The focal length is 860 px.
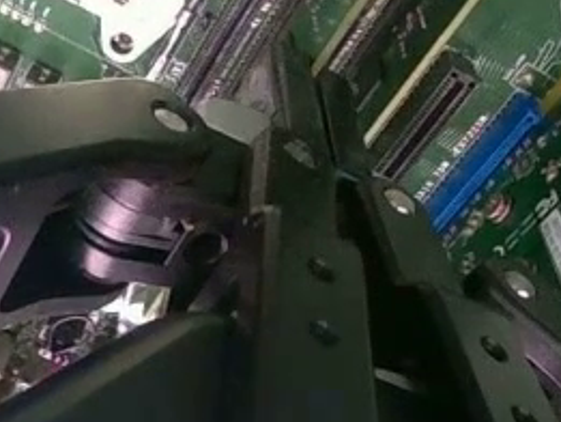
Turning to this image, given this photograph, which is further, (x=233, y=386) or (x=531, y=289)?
(x=531, y=289)

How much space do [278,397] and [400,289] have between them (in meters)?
0.040

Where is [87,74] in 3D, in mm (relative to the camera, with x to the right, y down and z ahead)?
(-46, -32, 197)

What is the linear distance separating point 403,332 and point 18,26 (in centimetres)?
12.4

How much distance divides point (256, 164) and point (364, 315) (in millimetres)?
37

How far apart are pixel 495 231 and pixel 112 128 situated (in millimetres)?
102

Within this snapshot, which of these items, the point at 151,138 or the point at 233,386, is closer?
the point at 233,386

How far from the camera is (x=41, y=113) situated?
10.3 centimetres

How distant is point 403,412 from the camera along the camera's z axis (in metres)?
0.096

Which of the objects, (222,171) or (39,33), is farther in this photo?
(39,33)

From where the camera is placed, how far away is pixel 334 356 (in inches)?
3.40

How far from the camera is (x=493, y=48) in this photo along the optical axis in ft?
0.624

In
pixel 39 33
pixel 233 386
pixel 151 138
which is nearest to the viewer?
pixel 233 386

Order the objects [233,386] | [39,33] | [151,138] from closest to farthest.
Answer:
[233,386] < [151,138] < [39,33]

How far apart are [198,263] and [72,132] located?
0.026 m

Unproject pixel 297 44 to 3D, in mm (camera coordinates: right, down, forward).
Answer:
(4, -37, 189)

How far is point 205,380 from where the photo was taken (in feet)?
0.276

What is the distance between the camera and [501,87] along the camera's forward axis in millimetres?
196

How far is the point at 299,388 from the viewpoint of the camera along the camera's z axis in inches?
3.14

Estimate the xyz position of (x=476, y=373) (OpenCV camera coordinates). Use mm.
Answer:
(21, 17, 94)

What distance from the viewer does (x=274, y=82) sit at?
158mm

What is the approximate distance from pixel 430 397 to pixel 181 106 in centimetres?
5.4

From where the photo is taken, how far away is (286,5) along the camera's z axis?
0.604ft
